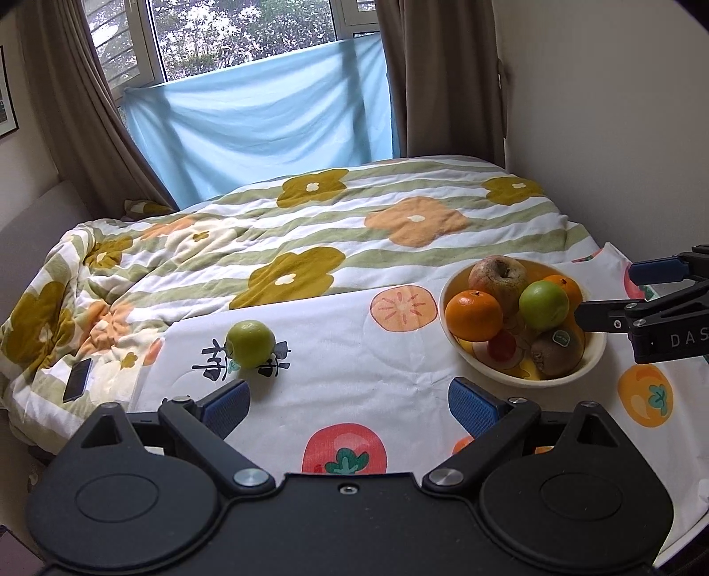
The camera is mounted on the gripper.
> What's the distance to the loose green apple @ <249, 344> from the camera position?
34.7 centimeters
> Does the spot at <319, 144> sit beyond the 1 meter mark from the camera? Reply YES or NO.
YES
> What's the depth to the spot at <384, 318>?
39.9 centimeters
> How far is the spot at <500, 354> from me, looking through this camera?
30.6 centimeters
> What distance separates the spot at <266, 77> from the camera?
123.1 centimeters
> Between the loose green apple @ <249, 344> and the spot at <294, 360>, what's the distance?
5.5 centimeters
